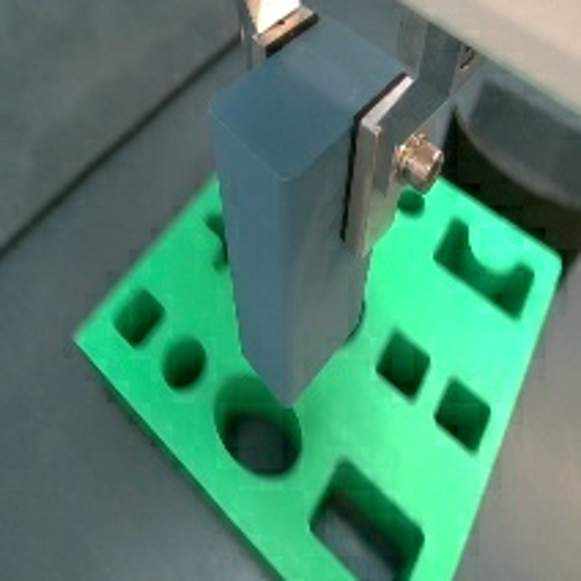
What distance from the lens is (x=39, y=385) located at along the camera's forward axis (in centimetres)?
30.5

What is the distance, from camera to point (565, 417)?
29.3cm

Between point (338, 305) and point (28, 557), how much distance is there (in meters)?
0.228

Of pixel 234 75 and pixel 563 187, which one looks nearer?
pixel 563 187

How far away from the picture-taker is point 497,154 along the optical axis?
353 mm

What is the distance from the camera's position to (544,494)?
0.272 metres

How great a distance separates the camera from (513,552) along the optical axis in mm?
259

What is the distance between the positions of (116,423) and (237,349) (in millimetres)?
100

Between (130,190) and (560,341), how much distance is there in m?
0.363

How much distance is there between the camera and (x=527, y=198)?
0.312 meters

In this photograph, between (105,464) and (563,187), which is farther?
(563,187)

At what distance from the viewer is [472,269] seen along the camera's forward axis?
29.7cm

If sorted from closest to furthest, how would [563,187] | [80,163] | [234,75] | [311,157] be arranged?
1. [311,157]
2. [563,187]
3. [80,163]
4. [234,75]

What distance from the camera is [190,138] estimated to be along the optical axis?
40.8 centimetres

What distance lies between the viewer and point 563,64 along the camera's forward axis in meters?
0.060

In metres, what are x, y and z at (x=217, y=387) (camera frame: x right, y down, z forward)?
(-0.042, 0.042, 0.251)

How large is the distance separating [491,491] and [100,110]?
39.2 centimetres

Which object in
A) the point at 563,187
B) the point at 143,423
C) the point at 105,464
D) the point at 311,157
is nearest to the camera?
the point at 311,157

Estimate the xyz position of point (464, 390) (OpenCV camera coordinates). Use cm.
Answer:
(10.4, 4.5, 25.4)

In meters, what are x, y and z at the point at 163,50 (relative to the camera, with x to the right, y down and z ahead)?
(-0.126, -0.179, 0.420)

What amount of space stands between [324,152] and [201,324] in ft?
0.575

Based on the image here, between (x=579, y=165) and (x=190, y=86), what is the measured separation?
0.365 meters

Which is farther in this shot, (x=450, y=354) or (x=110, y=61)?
(x=110, y=61)
